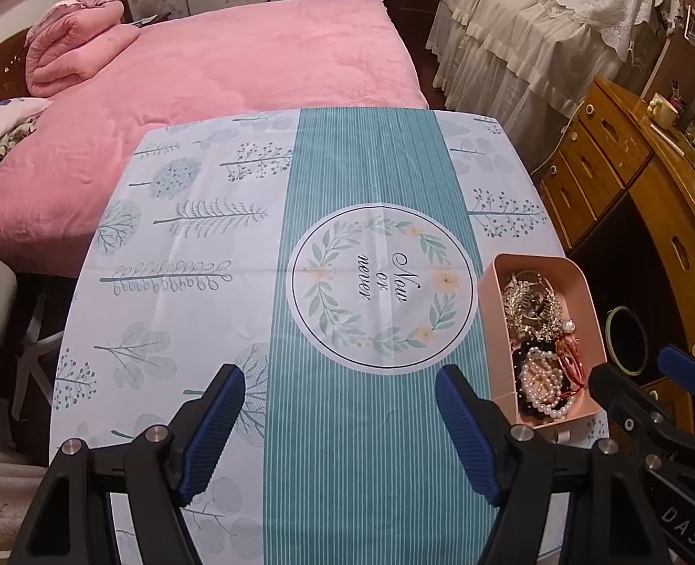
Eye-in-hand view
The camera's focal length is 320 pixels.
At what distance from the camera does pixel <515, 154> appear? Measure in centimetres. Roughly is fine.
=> 46
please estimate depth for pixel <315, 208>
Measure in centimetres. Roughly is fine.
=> 38
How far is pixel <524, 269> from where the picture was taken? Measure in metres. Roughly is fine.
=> 0.32
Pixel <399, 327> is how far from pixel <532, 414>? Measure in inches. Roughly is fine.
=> 6
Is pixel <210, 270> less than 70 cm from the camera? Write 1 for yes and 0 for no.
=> 1
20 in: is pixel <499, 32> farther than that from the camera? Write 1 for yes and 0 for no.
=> 1
